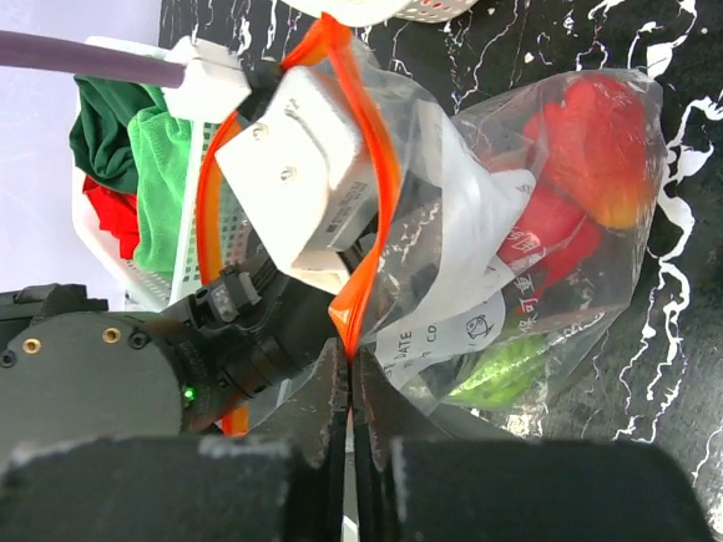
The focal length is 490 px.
how far away is pixel (198, 157) from the camera in this shot
(1) 25.8cm
(2) 44.4cm
(2) 44.4cm
Find the distance between pixel (49, 333) and the camera.
(1) 8.3cm
(2) 14.2cm
(2) 14.2cm
How far away does pixel (703, 64) sit from the point where this was shot?
(1) 14.9cm
(2) 46.8cm
(3) 82.7cm
(4) 26.4cm
(4) 26.4cm
Work out which of pixel (516, 11) and pixel (92, 9) is closer to the camera.
(1) pixel (516, 11)
(2) pixel (92, 9)
(1) pixel (516, 11)
In this image, which is closer: pixel (215, 492) or pixel (117, 142)?
(1) pixel (215, 492)
(2) pixel (117, 142)
(1) pixel (215, 492)
